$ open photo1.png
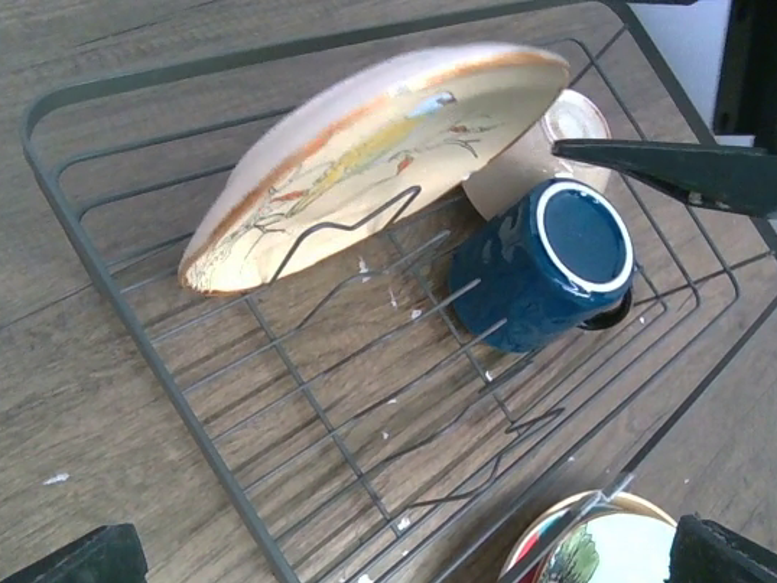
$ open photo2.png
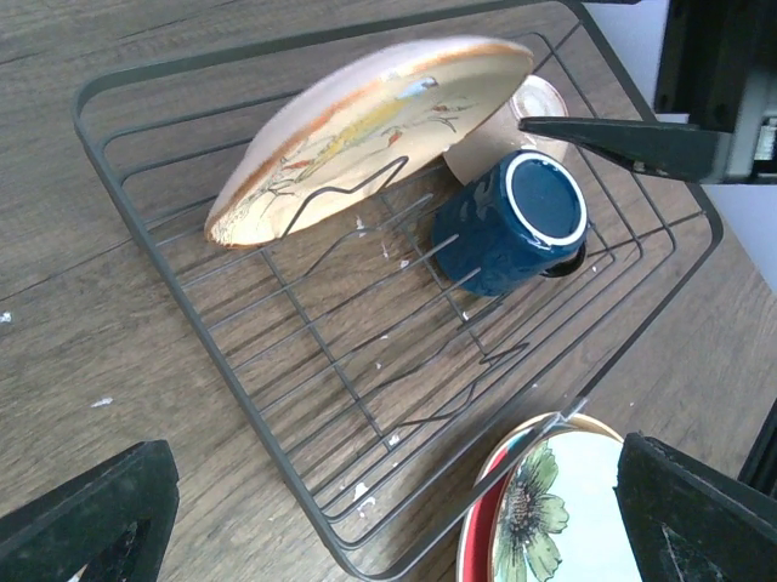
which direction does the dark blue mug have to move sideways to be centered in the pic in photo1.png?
left

